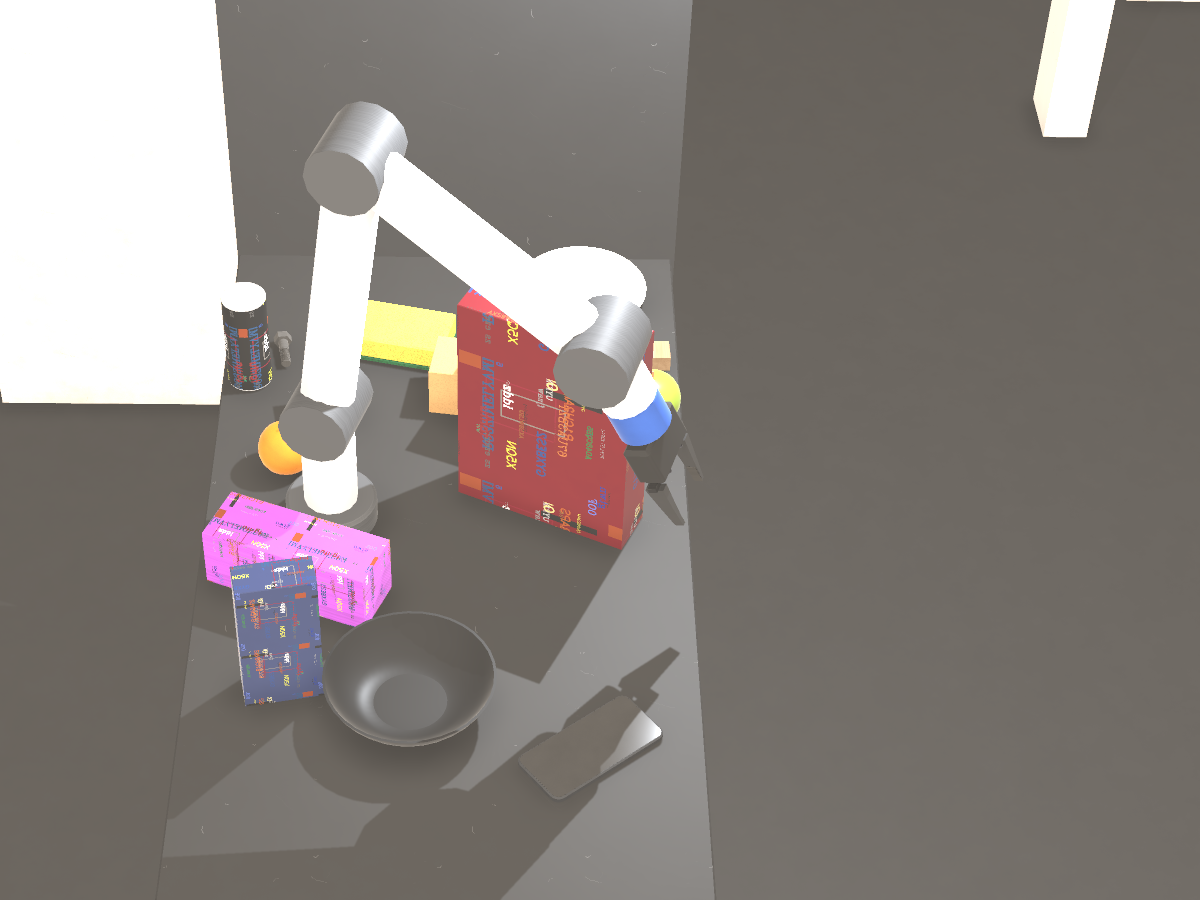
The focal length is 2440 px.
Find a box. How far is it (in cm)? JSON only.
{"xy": [294, 534], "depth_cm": 266.3}
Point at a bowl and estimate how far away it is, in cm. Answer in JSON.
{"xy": [409, 678], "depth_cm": 261.5}
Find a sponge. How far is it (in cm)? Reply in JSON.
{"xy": [404, 334], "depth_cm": 297.2}
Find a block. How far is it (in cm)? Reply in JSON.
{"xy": [661, 356], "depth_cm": 297.9}
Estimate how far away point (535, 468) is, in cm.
274.4
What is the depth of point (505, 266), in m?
2.407
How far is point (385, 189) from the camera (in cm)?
239.6
